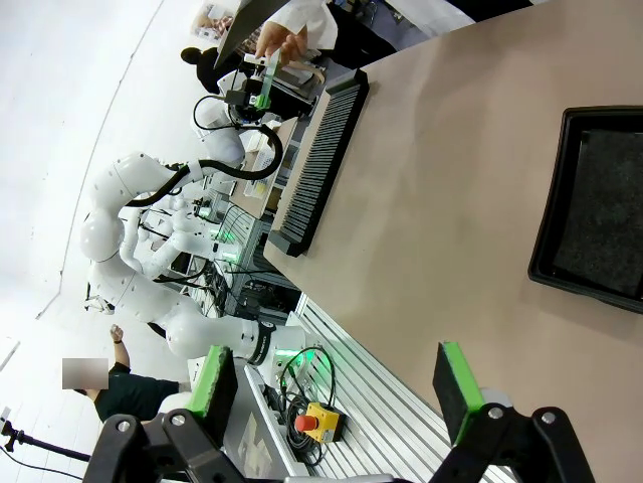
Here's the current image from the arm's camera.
From the camera's viewpoint, the closer of the PCB @ (270, 66) and the surface at (317, 121) is the PCB @ (270, 66).
Subtracting the depth of the surface at (406, 375) from that of the surface at (118, 94) gives 347.1 centimeters.
The surface at (373, 306) is at a depth of 57.6 centimeters.
The surface at (465, 158) is at a depth of 48.0 centimeters.
Between the surface at (60, 116) and the surface at (106, 449), the object deeper in the scene is the surface at (60, 116).
Between the PCB @ (270, 66) and the surface at (406, 375), the distance is 64.6 centimeters.
